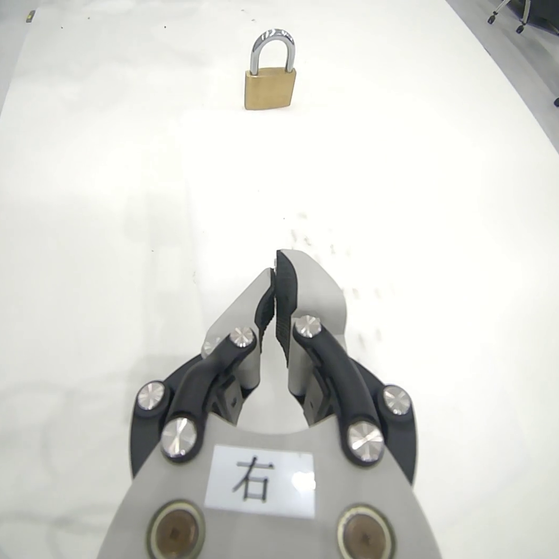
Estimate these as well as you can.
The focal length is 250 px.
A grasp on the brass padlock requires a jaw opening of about 39 mm.
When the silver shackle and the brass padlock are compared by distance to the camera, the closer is the silver shackle.
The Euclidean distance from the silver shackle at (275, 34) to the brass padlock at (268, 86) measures 38 mm.
